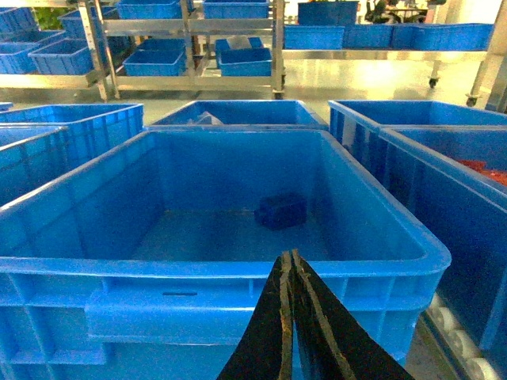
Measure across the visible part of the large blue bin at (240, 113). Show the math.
True size ~ 34.1 cm
Edge pixels: (169, 113), (318, 115)
Size in the image = sqrt((318 - 169)**2 + (115 - 113)**2) = 149 px
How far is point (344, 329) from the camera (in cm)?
7.1
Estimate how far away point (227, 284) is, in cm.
17.5
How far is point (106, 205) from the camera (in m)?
0.391
